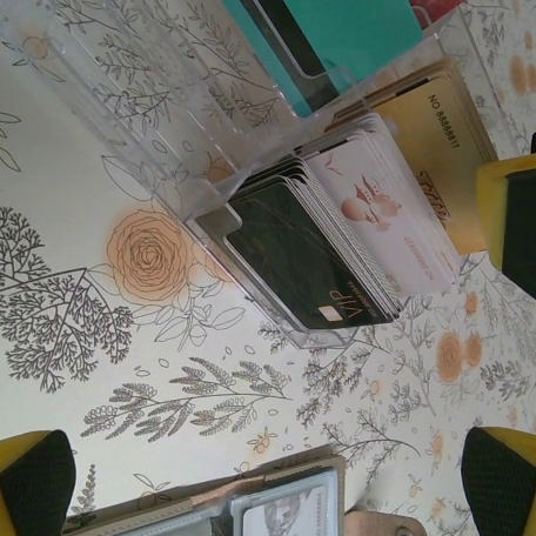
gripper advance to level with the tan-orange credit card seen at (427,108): 116 millimetres
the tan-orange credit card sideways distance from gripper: 62 millimetres right
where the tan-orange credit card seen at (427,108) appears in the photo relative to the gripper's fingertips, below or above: above
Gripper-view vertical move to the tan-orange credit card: up
